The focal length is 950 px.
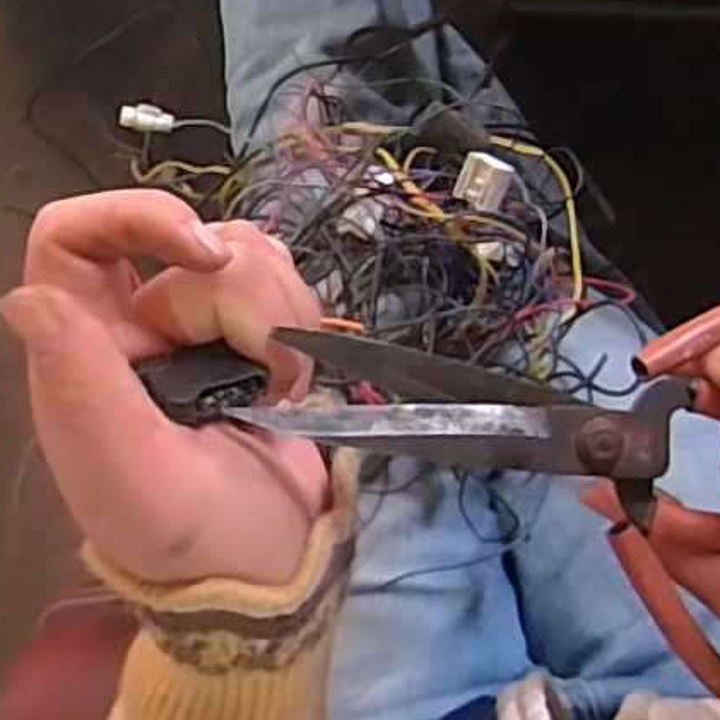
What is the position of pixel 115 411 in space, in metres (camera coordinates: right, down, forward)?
(-0.053, 0.010, 0.220)

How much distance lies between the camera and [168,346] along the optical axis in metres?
0.25

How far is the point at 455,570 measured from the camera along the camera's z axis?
0.49 meters

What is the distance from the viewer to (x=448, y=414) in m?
0.25

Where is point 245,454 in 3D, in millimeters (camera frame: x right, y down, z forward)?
(-27, 21, 243)

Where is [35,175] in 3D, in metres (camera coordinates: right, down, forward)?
(-0.300, -0.175, 0.900)

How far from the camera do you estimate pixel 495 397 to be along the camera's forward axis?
25.5 centimetres

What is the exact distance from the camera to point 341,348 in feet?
0.81

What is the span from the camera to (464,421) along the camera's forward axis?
250mm

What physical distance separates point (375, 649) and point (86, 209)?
0.974 feet

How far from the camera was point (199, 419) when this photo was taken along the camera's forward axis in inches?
9.50

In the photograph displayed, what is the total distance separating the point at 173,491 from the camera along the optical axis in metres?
0.23

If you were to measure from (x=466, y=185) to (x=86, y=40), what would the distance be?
0.61 metres

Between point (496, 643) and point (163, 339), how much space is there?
0.30m

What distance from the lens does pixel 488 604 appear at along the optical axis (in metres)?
0.49

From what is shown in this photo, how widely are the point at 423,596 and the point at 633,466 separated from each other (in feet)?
0.81

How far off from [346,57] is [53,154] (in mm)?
464
